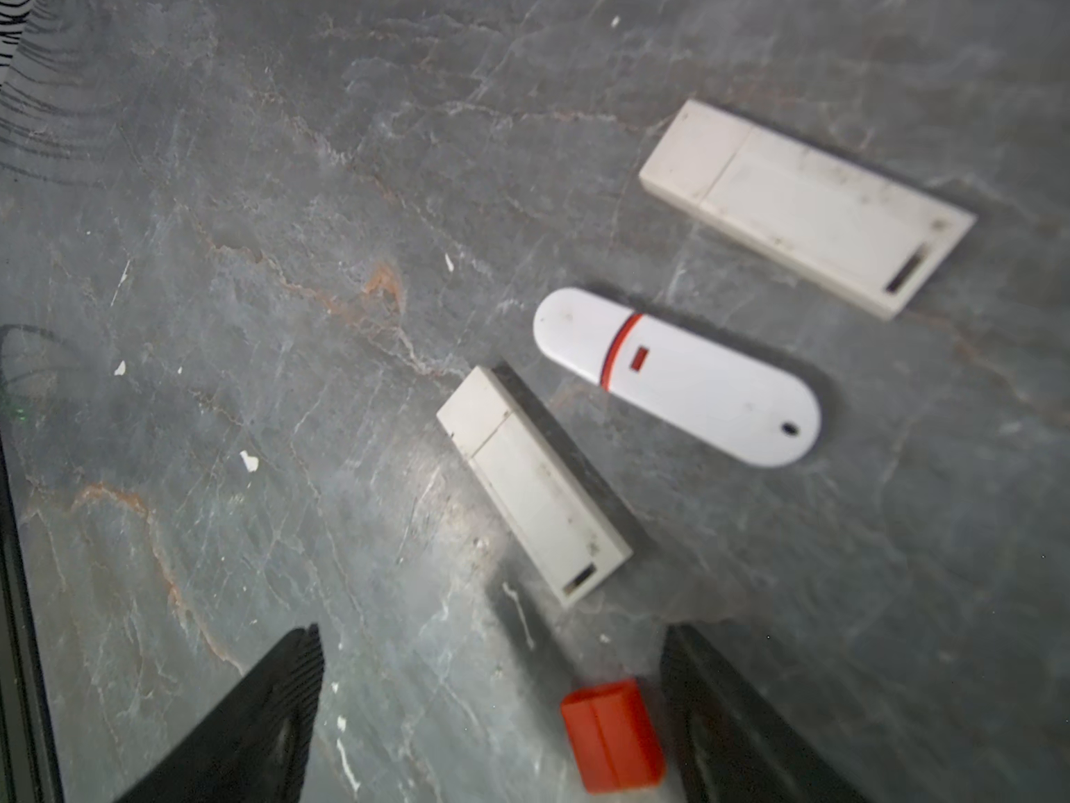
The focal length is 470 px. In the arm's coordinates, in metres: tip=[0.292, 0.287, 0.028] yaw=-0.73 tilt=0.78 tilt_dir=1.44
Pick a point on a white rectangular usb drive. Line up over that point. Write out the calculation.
White rectangular usb drive: pixel (573, 544)
Spot straight below the gripper: (537, 620)
Offset right in the picture ≈ 0.012 m
Offset up in the picture ≈ 0.019 m
Picture right, in the arm's axes = (cos(yaw), sin(yaw)) = (cos(-0.73), sin(-0.73)) = (0.745, -0.667)
Picture up, in the arm's axes = (-sin(yaw), cos(yaw)) = (0.667, 0.745)
Move = offset right * picture right + offset up * picture up = 0.012 * (0.745, -0.667) + 0.019 * (0.667, 0.745) = (0.022, 0.006) m
Goal = tip + move = (0.292, 0.287) + (0.022, 0.006) = (0.314, 0.293) m
Length of the move = sqrt(0.022^2 + 0.006^2) = 0.023 m
Already lined up (within 0.02 m)? 0.023 >= 0.02, so no
